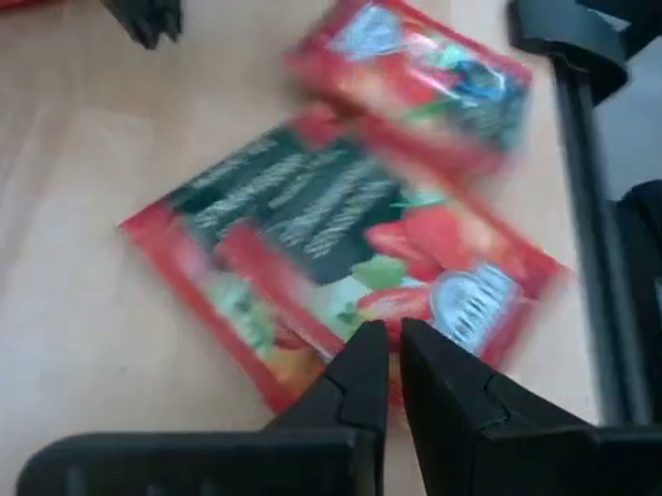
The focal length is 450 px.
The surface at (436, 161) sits 0.14 m from the camera.
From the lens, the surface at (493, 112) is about 0.15 m away.
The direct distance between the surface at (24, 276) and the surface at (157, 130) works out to 0.05 m.
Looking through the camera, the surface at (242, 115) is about 0.13 m away.
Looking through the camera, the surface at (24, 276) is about 0.10 m away.
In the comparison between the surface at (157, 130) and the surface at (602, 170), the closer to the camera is the surface at (157, 130).
